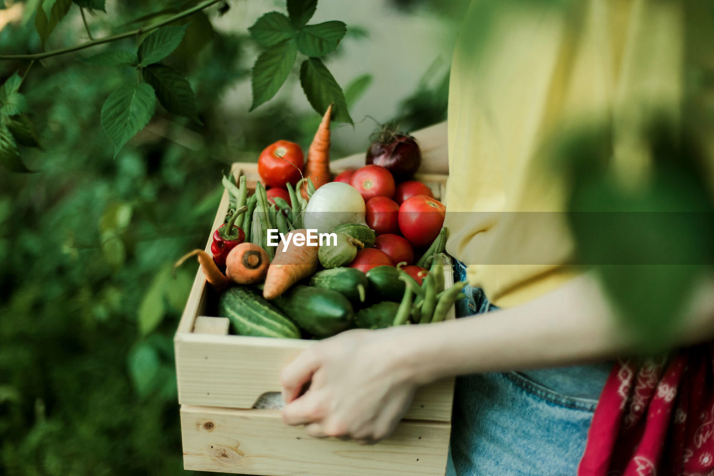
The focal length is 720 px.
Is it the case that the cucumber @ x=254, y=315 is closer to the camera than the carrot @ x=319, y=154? Yep
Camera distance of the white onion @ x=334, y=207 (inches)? 28.9
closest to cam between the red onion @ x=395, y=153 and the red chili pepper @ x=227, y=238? red chili pepper
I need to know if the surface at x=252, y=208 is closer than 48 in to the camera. Yep
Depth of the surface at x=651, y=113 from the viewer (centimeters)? 30.0
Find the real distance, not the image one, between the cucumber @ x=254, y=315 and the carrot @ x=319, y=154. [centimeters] 26.2
